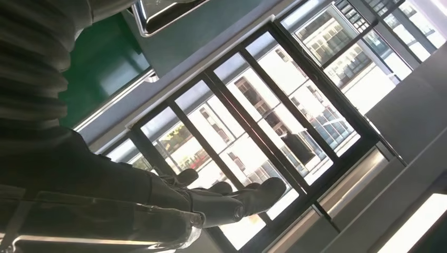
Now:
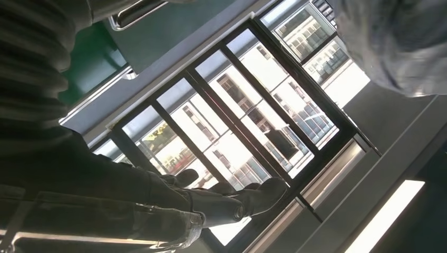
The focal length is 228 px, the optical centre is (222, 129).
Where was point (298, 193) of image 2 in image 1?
[314, 200]
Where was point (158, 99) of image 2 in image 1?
[176, 100]
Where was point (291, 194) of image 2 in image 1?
[308, 201]
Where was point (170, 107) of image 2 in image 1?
[187, 109]
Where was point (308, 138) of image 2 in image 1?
[327, 144]
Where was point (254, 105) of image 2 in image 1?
[271, 108]
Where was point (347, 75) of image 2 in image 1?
[369, 80]
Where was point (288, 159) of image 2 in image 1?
[304, 164]
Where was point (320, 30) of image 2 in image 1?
[341, 32]
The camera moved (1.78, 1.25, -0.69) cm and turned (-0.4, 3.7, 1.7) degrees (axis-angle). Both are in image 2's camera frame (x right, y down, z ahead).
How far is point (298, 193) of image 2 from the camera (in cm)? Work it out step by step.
Match in image 1: (314, 200)
Lens distortion: small
Without the rotation = (314, 200) rotated by (0.4, -3.7, -1.7) degrees = (299, 194)
Disparity in x = 299 − 298 = 1 px, too small to triangulate
Depth by eye ≈ 284.8 cm
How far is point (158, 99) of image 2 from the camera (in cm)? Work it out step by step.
Match in image 1: (176, 100)
Lens distortion: small
Without the rotation = (176, 100) rotated by (0.4, -3.7, -1.7) degrees = (160, 100)
Disparity in x = 160 − 158 = 2 px, too small to triangulate
Depth by eye ≈ 289.3 cm
